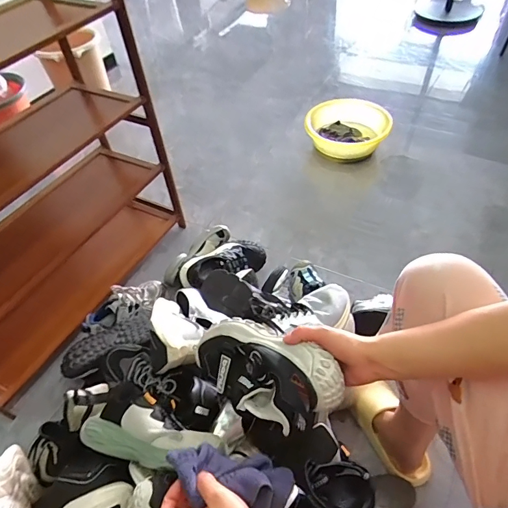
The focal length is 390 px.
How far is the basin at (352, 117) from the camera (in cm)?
137.0
